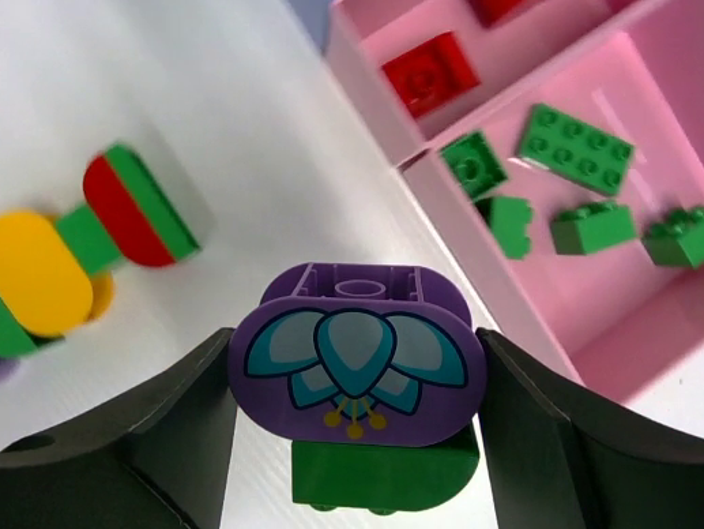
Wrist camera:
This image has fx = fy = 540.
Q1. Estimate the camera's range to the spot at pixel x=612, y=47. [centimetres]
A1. 31 centimetres

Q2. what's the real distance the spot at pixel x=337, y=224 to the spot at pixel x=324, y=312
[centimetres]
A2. 18 centimetres

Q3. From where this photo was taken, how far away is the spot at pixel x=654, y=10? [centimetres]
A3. 28 centimetres

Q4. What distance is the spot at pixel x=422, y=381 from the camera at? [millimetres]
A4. 126 millimetres

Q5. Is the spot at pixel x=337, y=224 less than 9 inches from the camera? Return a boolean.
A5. False

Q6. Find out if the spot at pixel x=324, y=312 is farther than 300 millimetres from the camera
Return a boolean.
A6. False

